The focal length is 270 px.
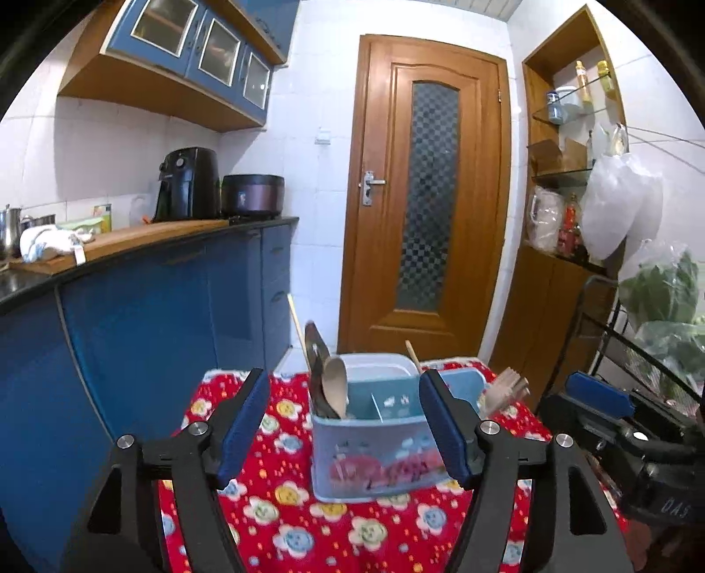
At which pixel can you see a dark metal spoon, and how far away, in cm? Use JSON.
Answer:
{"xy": [317, 348], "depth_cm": 24.8}

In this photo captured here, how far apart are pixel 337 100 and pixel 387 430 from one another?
1539mm

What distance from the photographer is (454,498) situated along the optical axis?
0.792 ft

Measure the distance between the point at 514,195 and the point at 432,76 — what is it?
0.804 metres

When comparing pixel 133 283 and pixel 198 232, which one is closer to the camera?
pixel 133 283

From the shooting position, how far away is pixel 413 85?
1.083 meters

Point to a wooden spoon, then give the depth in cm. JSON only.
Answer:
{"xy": [335, 385], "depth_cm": 25.2}

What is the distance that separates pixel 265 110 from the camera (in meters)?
1.194

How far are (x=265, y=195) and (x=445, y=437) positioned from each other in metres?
1.240

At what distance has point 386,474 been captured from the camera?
239mm

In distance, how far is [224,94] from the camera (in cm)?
80.8

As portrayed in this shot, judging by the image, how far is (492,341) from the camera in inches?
56.71

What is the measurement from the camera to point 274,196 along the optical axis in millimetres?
1169

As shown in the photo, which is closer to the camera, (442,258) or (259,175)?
(259,175)

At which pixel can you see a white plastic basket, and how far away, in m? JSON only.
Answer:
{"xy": [378, 365], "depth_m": 0.424}

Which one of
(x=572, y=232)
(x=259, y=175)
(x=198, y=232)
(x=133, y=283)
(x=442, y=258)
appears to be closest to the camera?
(x=133, y=283)

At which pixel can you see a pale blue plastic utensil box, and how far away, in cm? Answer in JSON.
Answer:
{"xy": [374, 458], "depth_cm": 22.7}

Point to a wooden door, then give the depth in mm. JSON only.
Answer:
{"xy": [424, 194], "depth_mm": 1295}

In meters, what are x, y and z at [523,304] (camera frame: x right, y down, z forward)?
(0.841, 0.013, 1.104)

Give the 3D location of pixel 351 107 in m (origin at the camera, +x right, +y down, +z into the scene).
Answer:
(0.024, -1.039, 1.186)

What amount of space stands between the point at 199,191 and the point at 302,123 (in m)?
0.771

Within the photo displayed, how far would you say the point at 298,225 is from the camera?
4.736 ft
